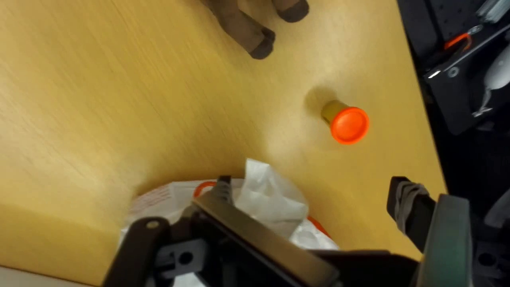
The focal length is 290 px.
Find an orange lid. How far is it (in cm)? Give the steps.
Pixel: (350, 126)
Edge pixels: (335, 140), (364, 111)
Span in the image = √((364 - 335)² + (140 - 111)²) = 41 px
Actual span ≈ 5.0 cm
Distance from the camera = focal length · actual span / span in the image = 290 · 5.0 / 41 = 35.4 cm
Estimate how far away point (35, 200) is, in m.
0.40
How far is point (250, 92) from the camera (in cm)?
39.0
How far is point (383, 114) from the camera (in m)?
0.44
